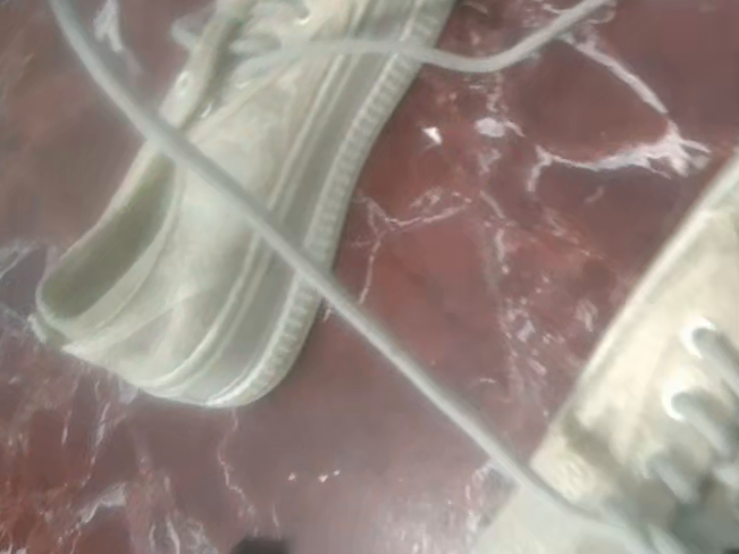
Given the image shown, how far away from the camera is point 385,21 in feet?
0.945

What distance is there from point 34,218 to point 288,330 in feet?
0.721

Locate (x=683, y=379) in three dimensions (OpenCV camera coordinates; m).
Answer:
(0.080, 0.024, 0.189)

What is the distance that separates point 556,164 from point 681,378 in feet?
0.340

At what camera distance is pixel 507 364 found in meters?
0.274

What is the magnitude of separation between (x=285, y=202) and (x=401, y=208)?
0.152 feet

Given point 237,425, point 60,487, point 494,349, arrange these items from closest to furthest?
point 494,349 < point 237,425 < point 60,487

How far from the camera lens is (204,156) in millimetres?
287

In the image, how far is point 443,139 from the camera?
11.97 inches

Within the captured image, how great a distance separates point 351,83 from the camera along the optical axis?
293 mm

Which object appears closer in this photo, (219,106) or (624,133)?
(624,133)

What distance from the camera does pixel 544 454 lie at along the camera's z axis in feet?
0.687

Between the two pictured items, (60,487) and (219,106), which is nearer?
(219,106)

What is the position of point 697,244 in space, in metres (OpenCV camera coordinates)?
(0.087, -0.008, 0.193)

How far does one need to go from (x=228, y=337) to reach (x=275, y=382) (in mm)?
35

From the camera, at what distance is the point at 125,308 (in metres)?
0.284

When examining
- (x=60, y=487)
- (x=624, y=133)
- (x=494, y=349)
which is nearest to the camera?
(x=624, y=133)

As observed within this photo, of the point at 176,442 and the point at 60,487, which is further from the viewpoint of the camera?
the point at 60,487

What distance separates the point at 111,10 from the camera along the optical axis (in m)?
0.461

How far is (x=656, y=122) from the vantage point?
0.250 metres

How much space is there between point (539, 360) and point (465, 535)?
60 millimetres

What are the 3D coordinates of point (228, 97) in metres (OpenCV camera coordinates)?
(-0.050, -0.063, 0.288)

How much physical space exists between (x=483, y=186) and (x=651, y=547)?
150 millimetres
